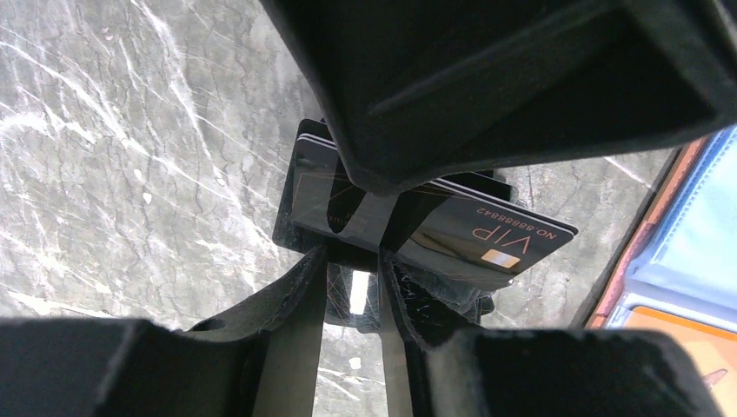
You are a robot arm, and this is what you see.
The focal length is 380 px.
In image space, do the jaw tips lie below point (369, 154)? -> Yes.
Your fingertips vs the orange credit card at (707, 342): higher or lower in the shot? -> The fingertips are higher in the shot.
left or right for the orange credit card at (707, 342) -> Right, no doubt.
